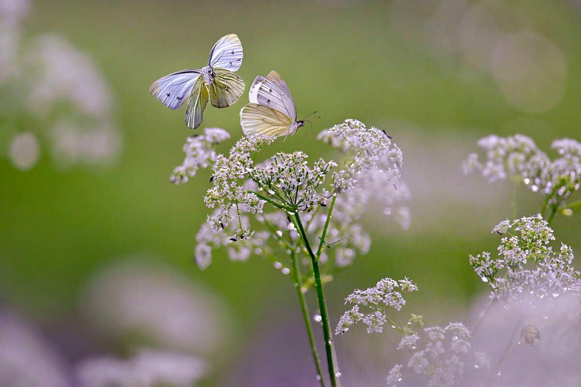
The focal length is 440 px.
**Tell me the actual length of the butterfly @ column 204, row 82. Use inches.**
1.9

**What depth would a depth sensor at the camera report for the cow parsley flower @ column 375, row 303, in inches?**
8.7

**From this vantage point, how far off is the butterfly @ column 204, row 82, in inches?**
9.4

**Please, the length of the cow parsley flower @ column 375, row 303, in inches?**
1.8

